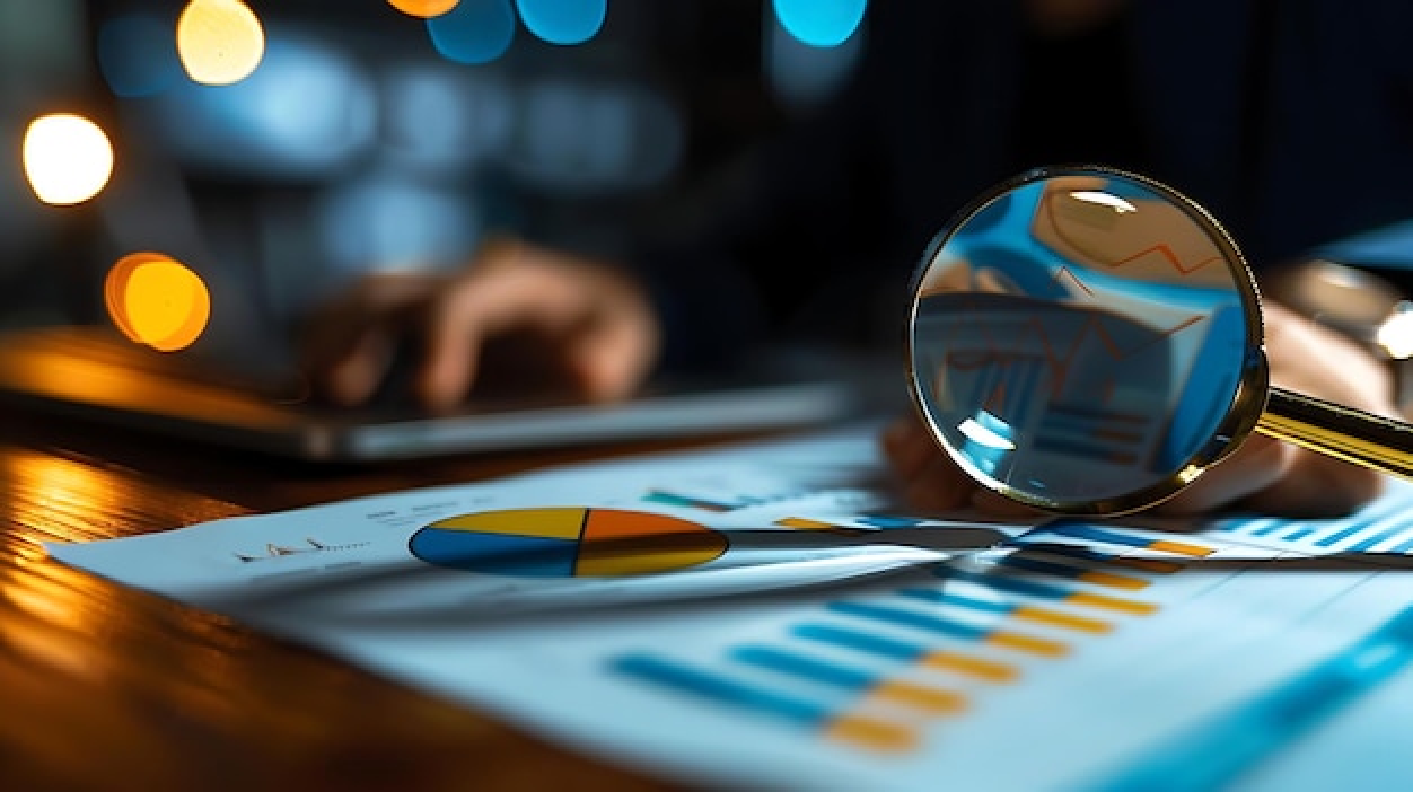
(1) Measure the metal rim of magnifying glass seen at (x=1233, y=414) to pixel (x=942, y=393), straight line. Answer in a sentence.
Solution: distance from the metal rim of magnifying glass seen at (x=1233, y=414) to pixel (x=942, y=393) is roughly 6.2 cm
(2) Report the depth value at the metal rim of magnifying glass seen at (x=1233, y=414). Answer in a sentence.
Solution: The metal rim of magnifying glass seen at (x=1233, y=414) lies at roughly 39.1 cm from the camera.
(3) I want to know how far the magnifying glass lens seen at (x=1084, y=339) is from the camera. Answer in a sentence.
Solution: In camera coordinates, the magnifying glass lens seen at (x=1084, y=339) has a depth of 41.3 cm.
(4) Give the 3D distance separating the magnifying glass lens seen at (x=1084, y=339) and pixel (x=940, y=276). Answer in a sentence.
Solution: The magnifying glass lens seen at (x=1084, y=339) and pixel (x=940, y=276) are 3.3 cm apart.
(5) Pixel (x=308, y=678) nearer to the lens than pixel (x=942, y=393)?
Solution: yes
